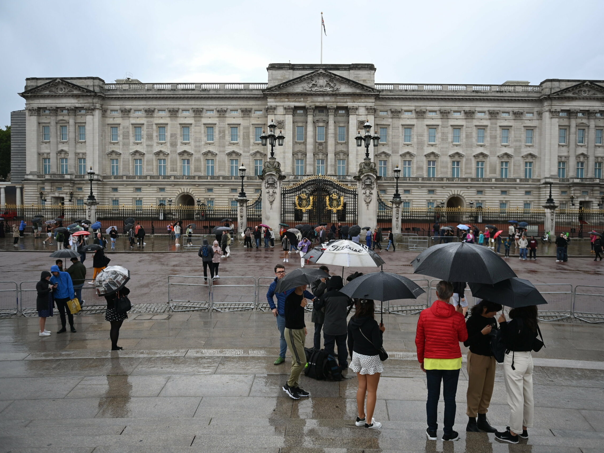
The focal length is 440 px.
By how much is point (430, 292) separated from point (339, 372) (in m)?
6.13

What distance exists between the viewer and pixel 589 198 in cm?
5824

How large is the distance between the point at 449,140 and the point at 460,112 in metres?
4.02

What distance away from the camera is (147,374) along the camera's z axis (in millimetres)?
7629

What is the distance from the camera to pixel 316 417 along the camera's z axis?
6001mm

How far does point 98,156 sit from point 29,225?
57.5 feet

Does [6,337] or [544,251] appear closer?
[6,337]

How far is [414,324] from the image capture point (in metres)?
11.0

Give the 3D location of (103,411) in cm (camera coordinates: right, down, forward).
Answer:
(-277, 258, 624)

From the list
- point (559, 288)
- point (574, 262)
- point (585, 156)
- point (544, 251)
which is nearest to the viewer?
point (559, 288)

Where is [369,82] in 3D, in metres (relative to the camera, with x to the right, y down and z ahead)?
(8.84, -18.95, 57.85)

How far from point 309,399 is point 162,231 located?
116 feet

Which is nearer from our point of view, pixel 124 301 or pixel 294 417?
pixel 294 417

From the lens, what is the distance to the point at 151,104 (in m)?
61.0

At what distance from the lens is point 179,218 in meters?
36.6

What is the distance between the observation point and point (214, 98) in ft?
199

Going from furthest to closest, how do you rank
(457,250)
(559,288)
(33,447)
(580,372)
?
(559,288) > (580,372) > (457,250) > (33,447)

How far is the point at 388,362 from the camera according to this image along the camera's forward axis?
26.6 feet

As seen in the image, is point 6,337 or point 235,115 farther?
point 235,115

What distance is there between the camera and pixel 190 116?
6122cm

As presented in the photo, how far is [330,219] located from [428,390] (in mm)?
27622

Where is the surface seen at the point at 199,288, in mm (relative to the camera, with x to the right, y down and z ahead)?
(-3124, 1895, 13556)

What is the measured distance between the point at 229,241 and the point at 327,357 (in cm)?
1777
